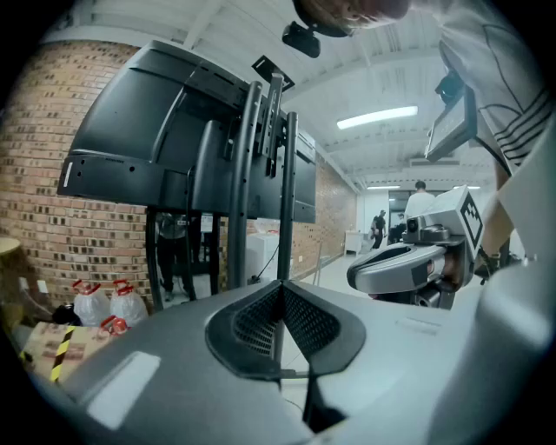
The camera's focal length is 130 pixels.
closer to camera (the point at <387, 156> vs the point at <288, 104>) = the point at <288, 104>
lens-to-point at <265, 321> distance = 0.08 m
depth excess of the point at <169, 142> over the point at <344, 296> = 0.21 m
measured depth of the point at <364, 152> = 2.39 m
the point at <314, 263> distance from lens = 2.09 m
